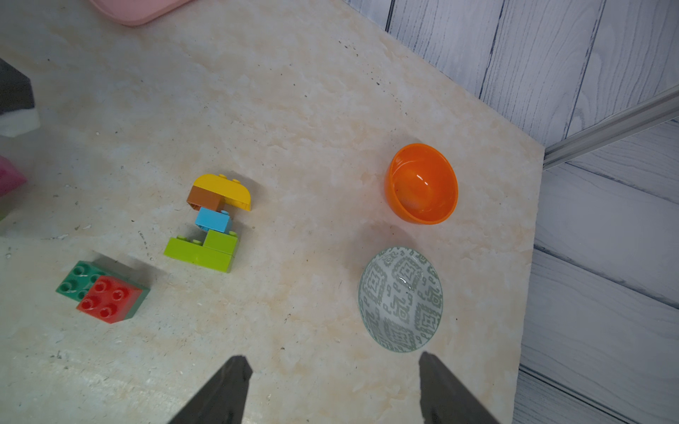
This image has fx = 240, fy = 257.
Q1. Suppose a hand presses on the camera-view right side of the dark green brick at (71, 281) and shoves it sideways; will the dark green brick at (71, 281) go toward the gripper or away from the gripper? Answer in JSON.
A1. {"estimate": "away from the gripper"}

Q2. For a grab at the centre of this view, which way should the robot correct to get the red brick at (110, 297), left or right? Answer in JSON.
A2. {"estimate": "left"}

